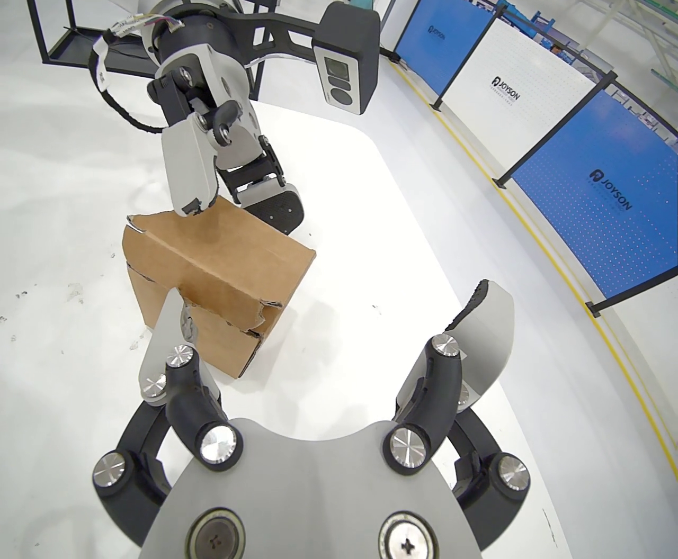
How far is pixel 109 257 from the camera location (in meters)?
0.213

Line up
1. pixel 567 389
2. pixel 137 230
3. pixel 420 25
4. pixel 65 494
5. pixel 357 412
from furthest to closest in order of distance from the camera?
pixel 420 25 > pixel 567 389 > pixel 357 412 > pixel 65 494 > pixel 137 230

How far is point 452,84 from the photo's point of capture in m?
2.686

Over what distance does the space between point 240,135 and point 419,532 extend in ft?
0.685

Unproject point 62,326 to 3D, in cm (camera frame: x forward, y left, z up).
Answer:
(17.7, 18.4, -3.6)

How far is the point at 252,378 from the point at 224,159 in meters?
0.172

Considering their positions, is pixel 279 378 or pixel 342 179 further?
pixel 342 179

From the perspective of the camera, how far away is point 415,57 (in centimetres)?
301.0

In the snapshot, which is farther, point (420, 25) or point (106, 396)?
point (420, 25)

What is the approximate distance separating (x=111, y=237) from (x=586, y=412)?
216.8cm

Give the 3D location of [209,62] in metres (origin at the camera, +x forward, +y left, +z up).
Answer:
(0.143, 0.065, 0.126)

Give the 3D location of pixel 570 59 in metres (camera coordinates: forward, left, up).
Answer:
(1.853, -2.161, 1.865)

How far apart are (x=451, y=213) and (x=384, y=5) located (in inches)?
121.99

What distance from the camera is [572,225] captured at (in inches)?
79.51

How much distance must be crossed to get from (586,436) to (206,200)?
2.044 meters

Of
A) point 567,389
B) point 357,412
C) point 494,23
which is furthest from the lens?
point 494,23

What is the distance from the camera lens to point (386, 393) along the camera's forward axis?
0.767 feet

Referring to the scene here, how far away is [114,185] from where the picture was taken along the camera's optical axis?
0.248m

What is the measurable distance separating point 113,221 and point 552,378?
197.0 centimetres

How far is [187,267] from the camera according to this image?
111mm

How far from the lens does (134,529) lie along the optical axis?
0.185 ft

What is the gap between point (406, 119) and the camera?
2551mm
